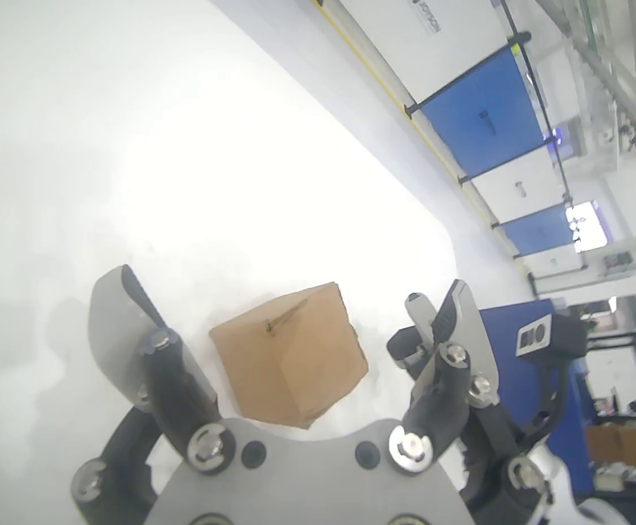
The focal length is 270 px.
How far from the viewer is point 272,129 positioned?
35.5 cm

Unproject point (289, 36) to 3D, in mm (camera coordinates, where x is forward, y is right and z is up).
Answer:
(1823, -198, 1563)

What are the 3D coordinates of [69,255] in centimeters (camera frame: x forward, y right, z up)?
(16.9, -16.5, 0.5)

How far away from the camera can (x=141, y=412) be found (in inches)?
3.07

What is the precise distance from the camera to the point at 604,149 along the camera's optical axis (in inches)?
170.95

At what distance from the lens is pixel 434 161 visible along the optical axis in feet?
10.651

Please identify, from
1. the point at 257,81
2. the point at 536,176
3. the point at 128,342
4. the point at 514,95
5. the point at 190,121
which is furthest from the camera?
the point at 536,176

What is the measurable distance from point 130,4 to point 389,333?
0.508m

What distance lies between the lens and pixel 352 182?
463 millimetres

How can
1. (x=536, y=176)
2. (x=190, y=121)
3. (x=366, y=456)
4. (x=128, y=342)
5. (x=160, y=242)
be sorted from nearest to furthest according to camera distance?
(x=366, y=456) → (x=128, y=342) → (x=160, y=242) → (x=190, y=121) → (x=536, y=176)

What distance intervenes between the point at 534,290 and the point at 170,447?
657.4cm

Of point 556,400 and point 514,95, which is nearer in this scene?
point 556,400

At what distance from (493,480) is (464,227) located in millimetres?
3757

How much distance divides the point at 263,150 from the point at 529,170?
13.917 ft

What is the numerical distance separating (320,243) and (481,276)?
353.8cm

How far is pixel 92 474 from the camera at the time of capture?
62 mm

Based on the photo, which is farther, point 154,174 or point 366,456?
point 154,174

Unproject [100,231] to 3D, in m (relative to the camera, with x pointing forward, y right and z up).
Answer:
(0.186, -0.157, 0.022)

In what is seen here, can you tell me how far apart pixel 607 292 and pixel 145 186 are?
6515mm

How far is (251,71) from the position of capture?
0.358m

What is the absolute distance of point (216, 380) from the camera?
0.212 meters

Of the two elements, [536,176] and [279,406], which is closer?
[279,406]

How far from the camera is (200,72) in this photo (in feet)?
0.971
